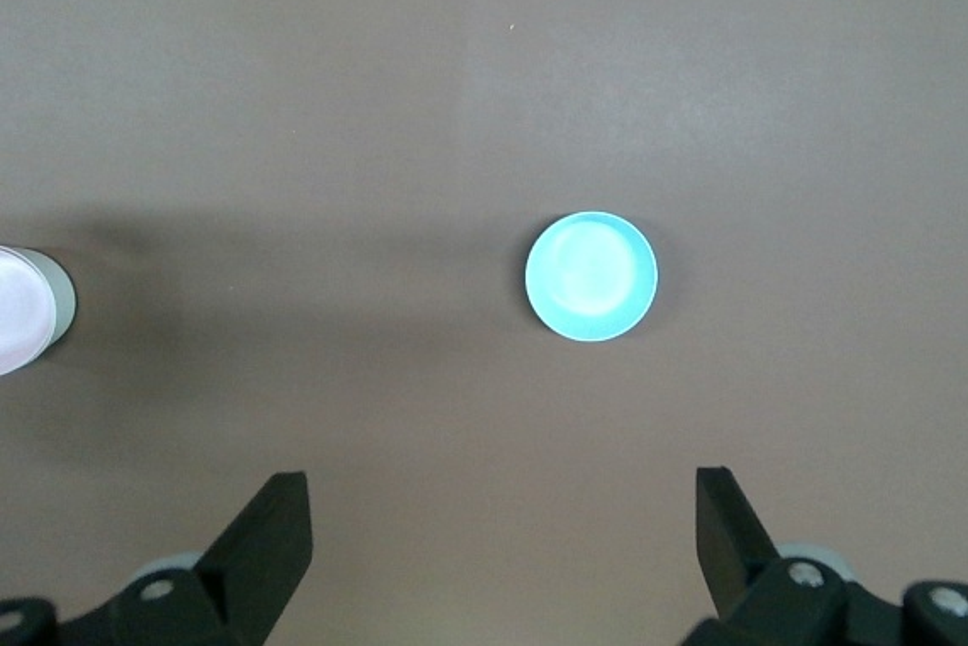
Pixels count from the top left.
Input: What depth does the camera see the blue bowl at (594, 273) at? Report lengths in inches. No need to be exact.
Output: It's roughly 25 in from the lens.
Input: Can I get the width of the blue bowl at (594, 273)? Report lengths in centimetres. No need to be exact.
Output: Roughly 12 cm.
